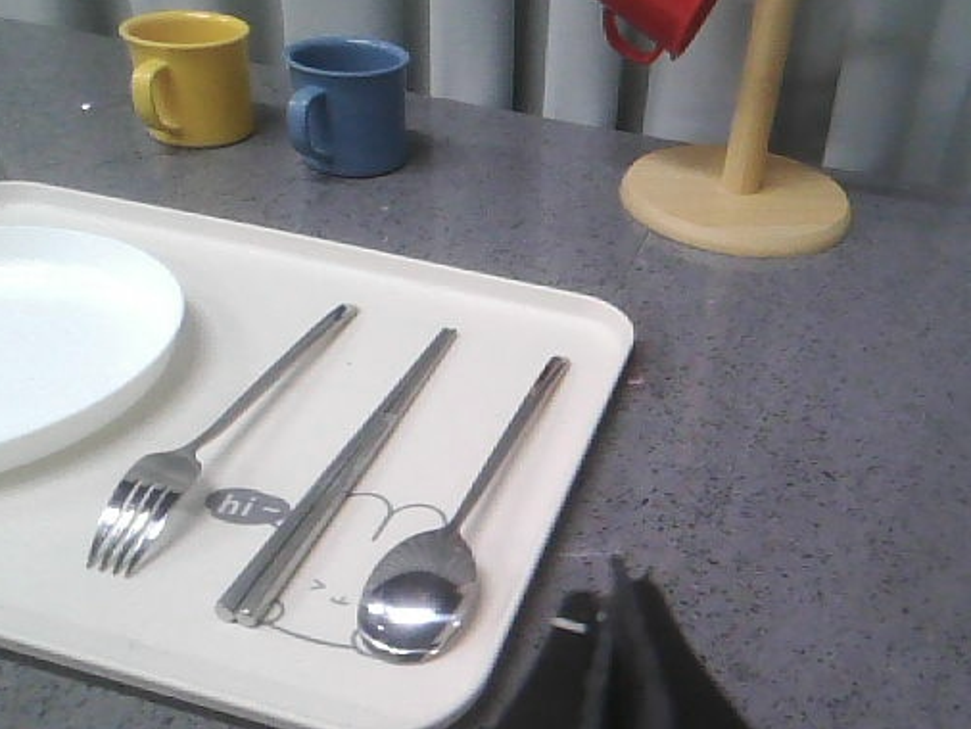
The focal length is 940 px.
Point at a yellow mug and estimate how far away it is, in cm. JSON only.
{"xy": [190, 54], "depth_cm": 58.8}
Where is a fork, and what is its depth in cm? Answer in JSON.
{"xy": [139, 505], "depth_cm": 33.3}
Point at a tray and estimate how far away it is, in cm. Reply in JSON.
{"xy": [298, 674], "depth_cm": 29.5}
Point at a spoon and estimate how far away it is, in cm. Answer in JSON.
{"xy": [421, 591], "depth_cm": 31.4}
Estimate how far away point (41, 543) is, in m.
0.33
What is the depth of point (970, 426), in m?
0.44
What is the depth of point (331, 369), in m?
0.43
